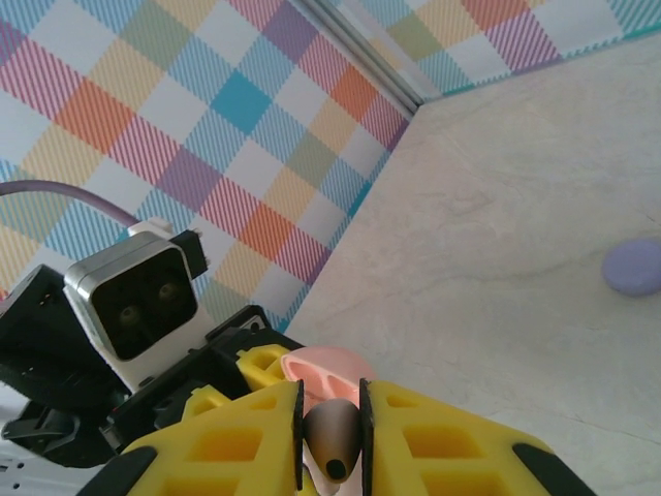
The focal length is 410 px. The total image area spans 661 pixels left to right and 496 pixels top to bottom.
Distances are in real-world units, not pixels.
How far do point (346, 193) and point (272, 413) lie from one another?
32.34 inches

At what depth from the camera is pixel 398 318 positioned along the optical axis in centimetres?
55.6

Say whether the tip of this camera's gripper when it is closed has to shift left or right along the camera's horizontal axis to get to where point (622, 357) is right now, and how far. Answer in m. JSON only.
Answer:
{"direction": "right", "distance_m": 0.239}

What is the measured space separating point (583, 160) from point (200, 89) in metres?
0.607

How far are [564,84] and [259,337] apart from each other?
0.574 meters

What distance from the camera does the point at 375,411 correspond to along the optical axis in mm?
74

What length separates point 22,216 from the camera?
0.623 m

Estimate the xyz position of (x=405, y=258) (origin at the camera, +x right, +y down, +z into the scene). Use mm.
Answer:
(121, 14, 616)

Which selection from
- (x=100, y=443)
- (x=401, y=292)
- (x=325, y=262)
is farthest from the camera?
(x=325, y=262)

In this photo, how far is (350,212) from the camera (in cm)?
88.8

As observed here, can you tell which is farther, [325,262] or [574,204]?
[325,262]

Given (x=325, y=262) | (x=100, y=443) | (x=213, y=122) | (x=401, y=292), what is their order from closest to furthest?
(x=100, y=443) → (x=401, y=292) → (x=213, y=122) → (x=325, y=262)

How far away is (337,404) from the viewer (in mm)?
89

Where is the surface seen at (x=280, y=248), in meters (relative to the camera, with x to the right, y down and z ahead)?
(-0.091, -0.002, 0.823)

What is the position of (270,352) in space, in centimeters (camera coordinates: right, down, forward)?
(-2.6, 4.7, 18.6)

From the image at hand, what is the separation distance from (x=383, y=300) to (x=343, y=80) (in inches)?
19.50

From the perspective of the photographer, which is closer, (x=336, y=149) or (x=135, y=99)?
(x=135, y=99)

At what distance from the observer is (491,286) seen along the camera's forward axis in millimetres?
464

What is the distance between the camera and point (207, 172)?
2.429 ft

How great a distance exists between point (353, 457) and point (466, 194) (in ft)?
1.823

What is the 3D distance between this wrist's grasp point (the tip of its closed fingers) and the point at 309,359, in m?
0.061

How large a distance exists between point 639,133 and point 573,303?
202 mm

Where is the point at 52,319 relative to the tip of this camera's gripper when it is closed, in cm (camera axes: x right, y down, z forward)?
(-17.1, 0.8, 15.6)

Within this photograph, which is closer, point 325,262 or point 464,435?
point 464,435

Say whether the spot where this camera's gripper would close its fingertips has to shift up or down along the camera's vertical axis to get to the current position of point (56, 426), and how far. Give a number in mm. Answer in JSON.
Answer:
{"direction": "down", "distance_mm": 82}

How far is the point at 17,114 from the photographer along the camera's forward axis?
1.992ft

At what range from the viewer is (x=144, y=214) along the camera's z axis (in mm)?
701
